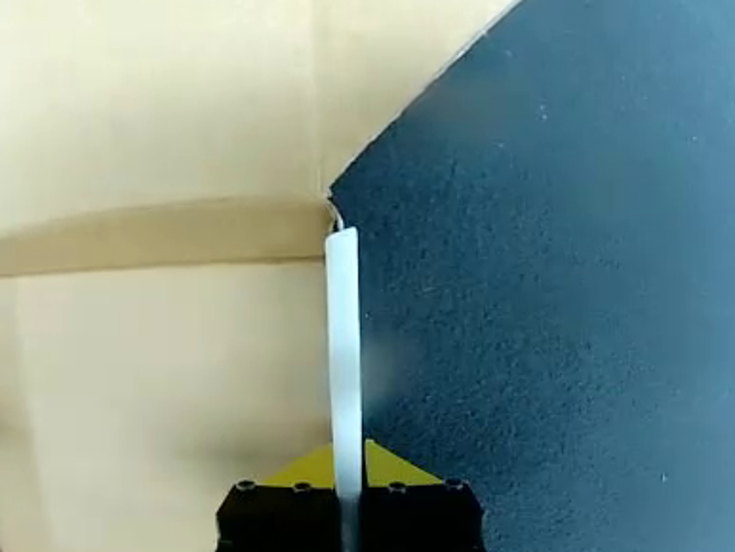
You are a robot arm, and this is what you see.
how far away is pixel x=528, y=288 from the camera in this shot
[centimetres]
approximately 11.0 centimetres

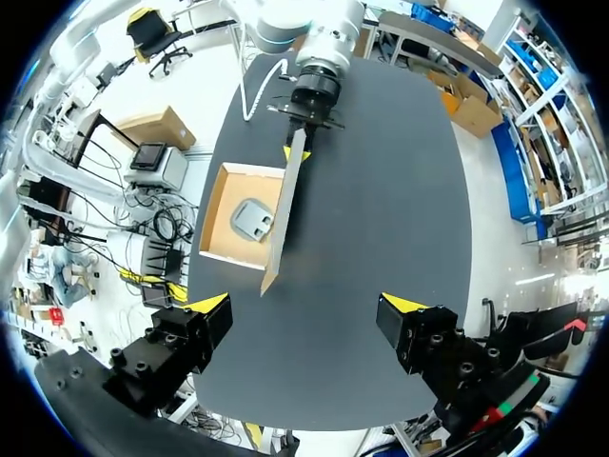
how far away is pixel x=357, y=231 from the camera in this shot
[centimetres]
approximately 40.9 centimetres

